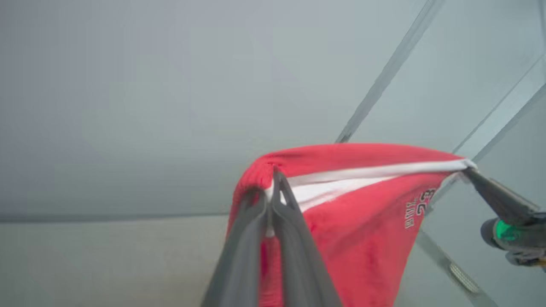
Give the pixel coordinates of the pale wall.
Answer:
[149,85]

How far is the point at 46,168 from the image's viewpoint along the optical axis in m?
0.401

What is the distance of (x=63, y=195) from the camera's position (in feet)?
1.476

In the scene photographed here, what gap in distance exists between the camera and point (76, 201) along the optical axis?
46.8cm
